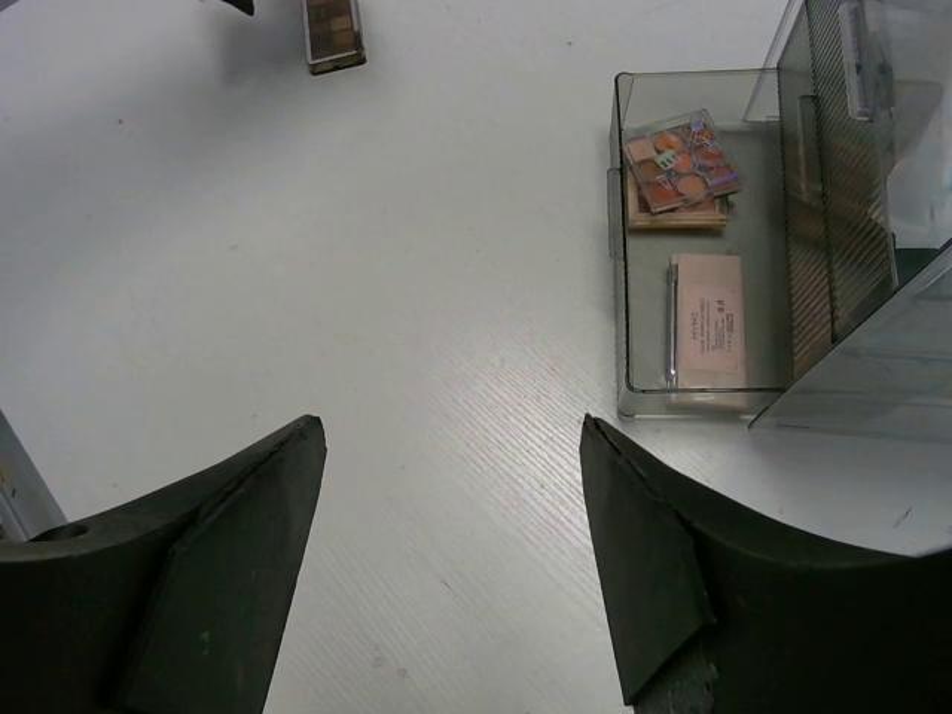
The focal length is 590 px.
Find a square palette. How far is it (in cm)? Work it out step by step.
Pixel: (679, 162)
Endpoints: (636, 175), (724, 149)
Apparent span = sqrt((724 - 636)**2 + (175 - 149)**2) = 92 px
True span ~ 6.5 cm
Distance from the camera = focal length * true span / apparent span = 590 * 6.5 / 92 = 41.7 cm
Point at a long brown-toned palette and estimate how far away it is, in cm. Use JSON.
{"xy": [335, 33], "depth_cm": 52.7}
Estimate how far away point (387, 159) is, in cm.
47.2
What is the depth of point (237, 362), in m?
0.414
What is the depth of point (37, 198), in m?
0.499
